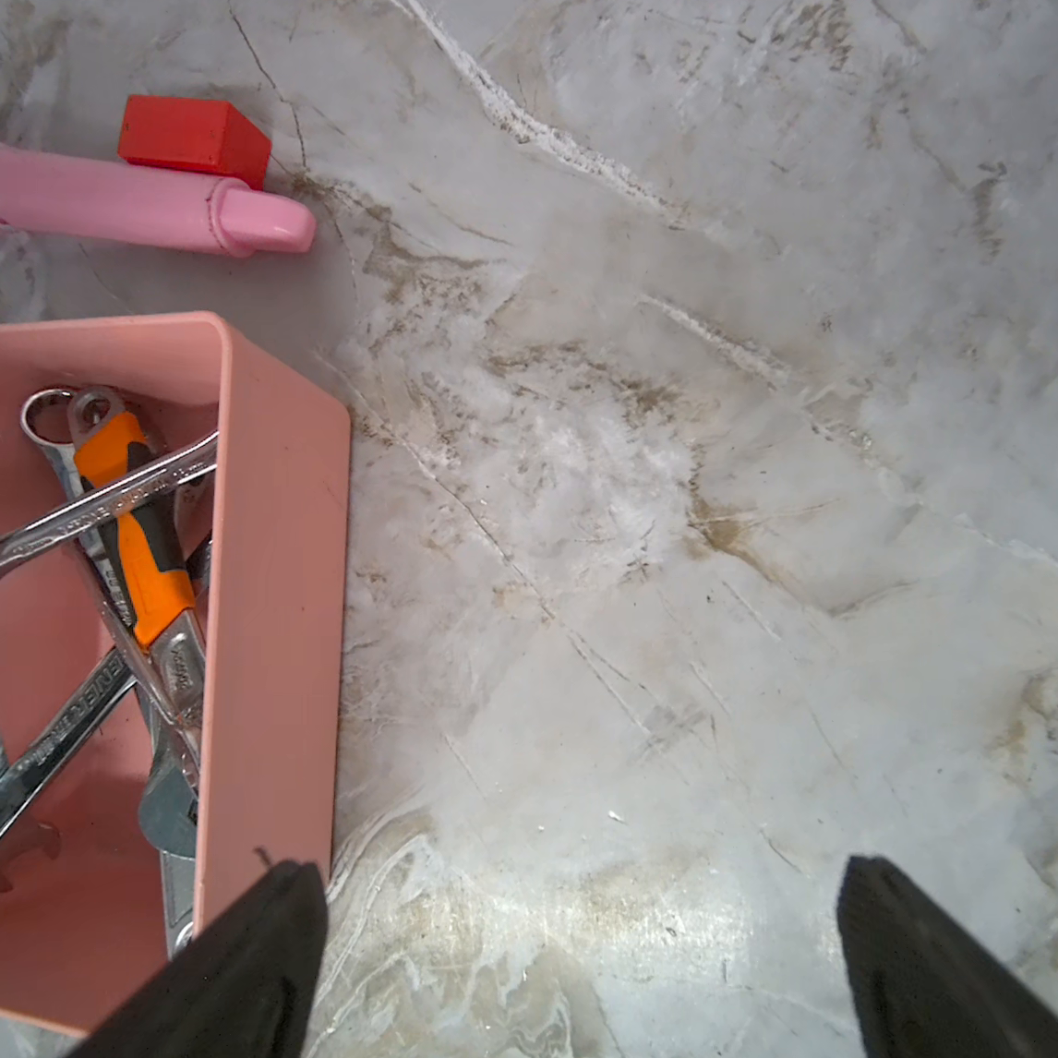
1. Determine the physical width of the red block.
approximately 0.031 metres
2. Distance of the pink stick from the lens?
approximately 0.288 metres
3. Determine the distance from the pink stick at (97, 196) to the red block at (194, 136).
approximately 0.054 metres
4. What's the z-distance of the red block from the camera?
approximately 0.282 metres
